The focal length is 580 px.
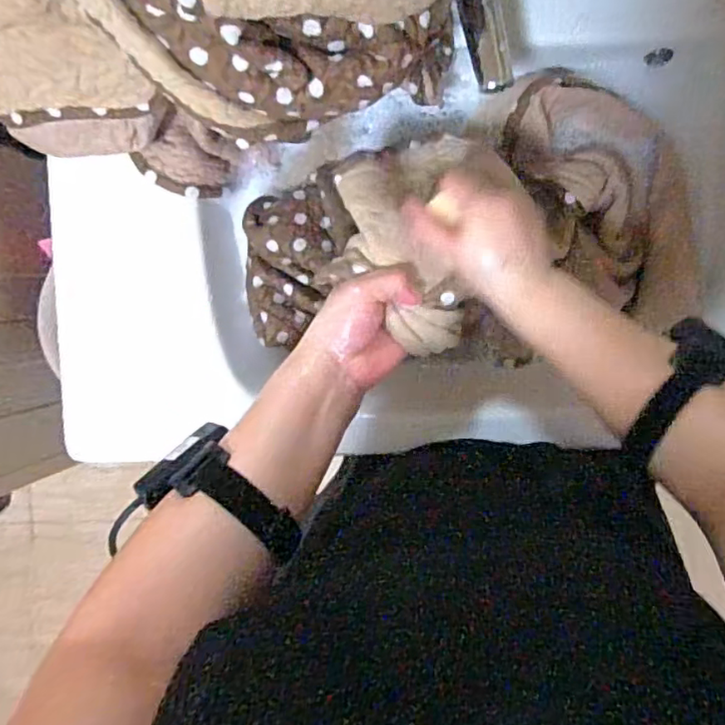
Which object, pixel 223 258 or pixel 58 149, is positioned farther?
pixel 223 258

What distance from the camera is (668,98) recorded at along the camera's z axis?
0.518 m

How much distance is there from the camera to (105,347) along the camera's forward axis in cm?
66.2

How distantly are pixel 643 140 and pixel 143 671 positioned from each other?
1.927ft

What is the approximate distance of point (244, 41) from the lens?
1.205 feet

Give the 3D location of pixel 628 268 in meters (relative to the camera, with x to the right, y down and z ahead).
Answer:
(0.271, -0.097, 0.541)

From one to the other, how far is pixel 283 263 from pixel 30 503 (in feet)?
4.290

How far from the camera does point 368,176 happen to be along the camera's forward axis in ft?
1.558

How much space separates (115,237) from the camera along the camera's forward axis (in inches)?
25.70

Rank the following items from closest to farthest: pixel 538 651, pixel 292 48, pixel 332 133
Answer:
1. pixel 538 651
2. pixel 292 48
3. pixel 332 133

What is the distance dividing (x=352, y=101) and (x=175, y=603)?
338 millimetres

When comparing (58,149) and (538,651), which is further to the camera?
(58,149)

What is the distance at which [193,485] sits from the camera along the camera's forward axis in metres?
0.403

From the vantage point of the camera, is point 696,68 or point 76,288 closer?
point 696,68

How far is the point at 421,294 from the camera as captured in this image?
1.469 feet

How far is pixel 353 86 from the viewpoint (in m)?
0.399

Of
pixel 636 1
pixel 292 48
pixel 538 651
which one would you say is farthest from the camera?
pixel 636 1

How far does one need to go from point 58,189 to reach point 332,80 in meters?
0.343

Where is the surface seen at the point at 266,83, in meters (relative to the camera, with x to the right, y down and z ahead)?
(-0.062, -0.196, 0.411)

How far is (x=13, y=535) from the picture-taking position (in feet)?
5.343

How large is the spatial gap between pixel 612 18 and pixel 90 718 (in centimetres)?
64.2

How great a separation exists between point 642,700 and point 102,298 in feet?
1.940

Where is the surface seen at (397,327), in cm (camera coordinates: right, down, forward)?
(3.1, -3.0, 45.1)
